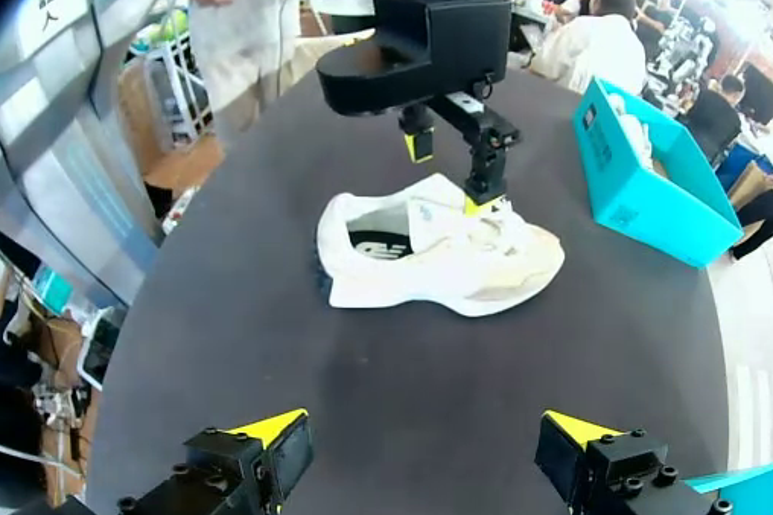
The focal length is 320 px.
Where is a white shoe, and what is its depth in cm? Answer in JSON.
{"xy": [493, 253], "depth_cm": 30.9}
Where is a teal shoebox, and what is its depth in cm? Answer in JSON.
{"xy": [683, 215], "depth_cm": 39.2}
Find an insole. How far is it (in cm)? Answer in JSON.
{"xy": [382, 246], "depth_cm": 34.5}
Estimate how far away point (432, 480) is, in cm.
28.6
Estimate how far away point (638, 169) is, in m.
0.360
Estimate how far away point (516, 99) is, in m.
0.635
